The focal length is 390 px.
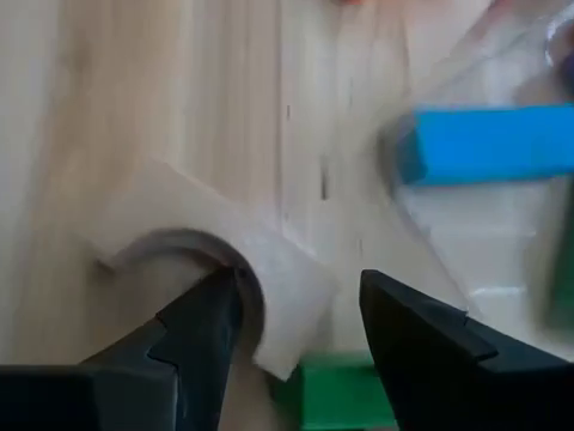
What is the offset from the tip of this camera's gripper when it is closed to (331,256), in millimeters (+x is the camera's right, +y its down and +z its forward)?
(11, -5, 28)

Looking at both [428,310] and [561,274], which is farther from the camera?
[561,274]

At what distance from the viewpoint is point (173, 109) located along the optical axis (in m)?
0.134

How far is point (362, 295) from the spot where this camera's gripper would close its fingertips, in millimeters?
17

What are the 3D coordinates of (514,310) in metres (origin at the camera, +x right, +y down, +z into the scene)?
(0.087, 0.036, 0.153)

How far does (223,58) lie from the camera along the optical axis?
143mm

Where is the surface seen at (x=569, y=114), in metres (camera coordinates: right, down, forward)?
(0.111, -0.040, 0.159)

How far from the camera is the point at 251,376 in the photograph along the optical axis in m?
0.121

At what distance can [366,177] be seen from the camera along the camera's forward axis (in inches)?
5.85

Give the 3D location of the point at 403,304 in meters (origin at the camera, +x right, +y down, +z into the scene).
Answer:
(0.024, 0.019, 0.082)

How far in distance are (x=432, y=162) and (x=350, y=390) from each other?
0.260ft

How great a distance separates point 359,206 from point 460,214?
0.043 meters

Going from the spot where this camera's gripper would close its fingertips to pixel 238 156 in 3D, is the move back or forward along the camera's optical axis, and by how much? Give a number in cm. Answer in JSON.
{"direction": "forward", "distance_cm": 2.7}

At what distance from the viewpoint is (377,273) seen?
0.339ft

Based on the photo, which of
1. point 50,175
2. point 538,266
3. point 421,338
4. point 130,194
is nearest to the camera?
point 421,338

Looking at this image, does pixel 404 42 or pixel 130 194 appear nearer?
pixel 130 194

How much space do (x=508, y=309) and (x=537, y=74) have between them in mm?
111

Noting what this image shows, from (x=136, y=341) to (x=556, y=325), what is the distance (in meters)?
0.154

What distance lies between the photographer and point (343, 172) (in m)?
0.146

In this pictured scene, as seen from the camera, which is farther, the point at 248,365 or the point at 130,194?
the point at 248,365

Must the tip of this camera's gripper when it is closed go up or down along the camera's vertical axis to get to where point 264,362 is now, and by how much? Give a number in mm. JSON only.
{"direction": "down", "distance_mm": 18}

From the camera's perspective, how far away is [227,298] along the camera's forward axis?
0.298 feet

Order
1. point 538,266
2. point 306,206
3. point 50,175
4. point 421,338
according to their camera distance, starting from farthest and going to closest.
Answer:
1. point 538,266
2. point 306,206
3. point 50,175
4. point 421,338

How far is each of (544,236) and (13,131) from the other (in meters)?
0.201

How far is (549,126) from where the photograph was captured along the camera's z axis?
156mm

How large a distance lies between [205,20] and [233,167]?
0.192 feet

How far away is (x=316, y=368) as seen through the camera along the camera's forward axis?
100 millimetres
